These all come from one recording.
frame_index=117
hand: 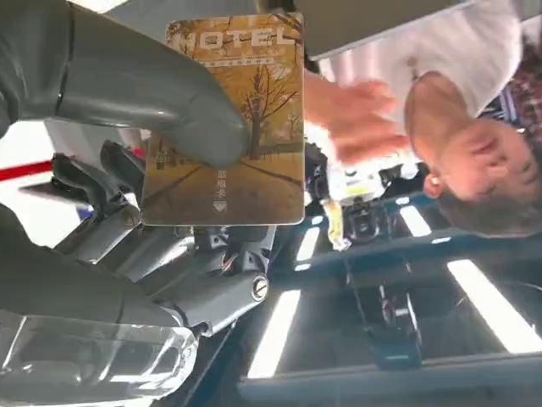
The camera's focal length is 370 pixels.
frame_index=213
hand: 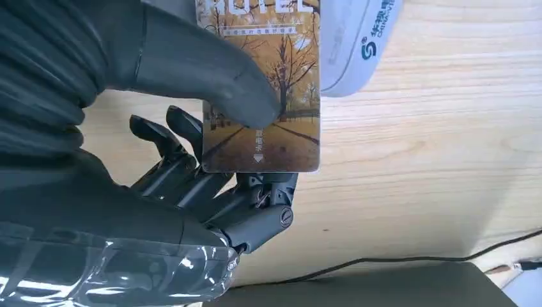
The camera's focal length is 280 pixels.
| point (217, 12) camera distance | 0.12 m |
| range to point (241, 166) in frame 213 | 0.13 m |
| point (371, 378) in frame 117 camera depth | 2.03 m |
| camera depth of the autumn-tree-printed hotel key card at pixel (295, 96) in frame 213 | 0.12 m |
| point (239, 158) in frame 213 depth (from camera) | 0.13 m |
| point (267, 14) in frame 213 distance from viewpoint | 0.12 m |
